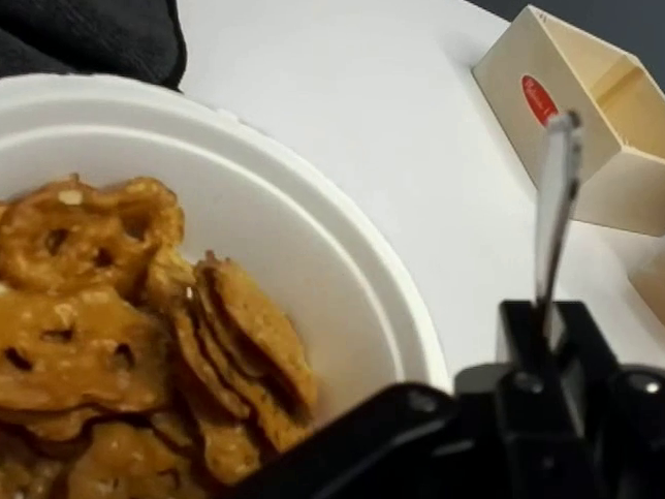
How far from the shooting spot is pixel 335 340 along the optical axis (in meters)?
0.24

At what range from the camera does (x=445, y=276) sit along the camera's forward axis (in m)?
0.36

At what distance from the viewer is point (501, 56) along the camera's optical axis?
1.671ft

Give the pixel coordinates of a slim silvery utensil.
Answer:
[556, 200]

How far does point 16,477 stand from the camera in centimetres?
17.6

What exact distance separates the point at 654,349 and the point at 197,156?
31.2 cm

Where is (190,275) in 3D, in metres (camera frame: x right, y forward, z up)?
(-0.042, 0.234, -0.008)

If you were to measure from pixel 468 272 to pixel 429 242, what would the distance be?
25mm

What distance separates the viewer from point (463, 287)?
1.197ft

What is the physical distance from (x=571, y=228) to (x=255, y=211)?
0.28 meters

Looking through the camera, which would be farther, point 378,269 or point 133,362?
point 378,269

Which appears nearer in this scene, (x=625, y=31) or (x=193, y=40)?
(x=193, y=40)

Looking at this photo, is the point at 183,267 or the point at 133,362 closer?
the point at 133,362

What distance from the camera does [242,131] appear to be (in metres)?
0.25

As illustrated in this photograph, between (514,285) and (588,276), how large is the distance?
0.07m

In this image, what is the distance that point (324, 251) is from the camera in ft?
0.82

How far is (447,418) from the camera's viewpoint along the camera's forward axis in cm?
11.6

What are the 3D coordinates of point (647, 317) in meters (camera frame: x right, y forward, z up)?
(0.194, 0.451, -0.042)
